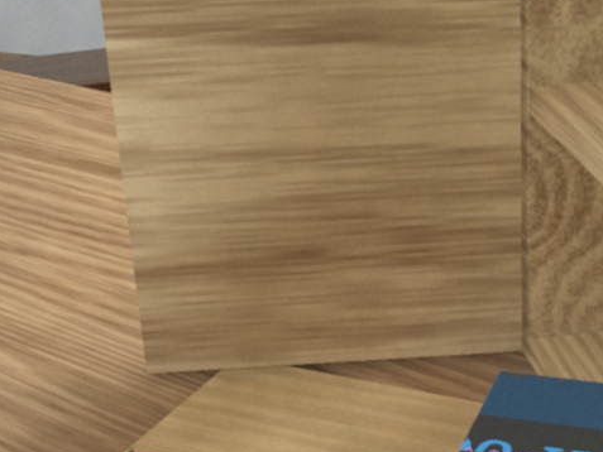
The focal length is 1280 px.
For pixel (128, 288) versus pixel (574, 327), the deeper object is pixel (128, 288).
In the comparison between pixel (114, 211) and pixel (164, 302), the closer to the camera is pixel (164, 302).
Relative to the camera, pixel (477, 173) sits at a depth of 72 centimeters.
The segment joining pixel (482, 236) and pixel (259, 335) has a length of 14 centimeters.
Measured point to point, pixel (128, 288) and pixel (574, 327) are 32 centimeters apart.
The range from the camera to pixel (482, 236) is 73 centimeters.
A straight line from pixel (477, 173) to pixel (114, 211) would be 41 centimeters long.
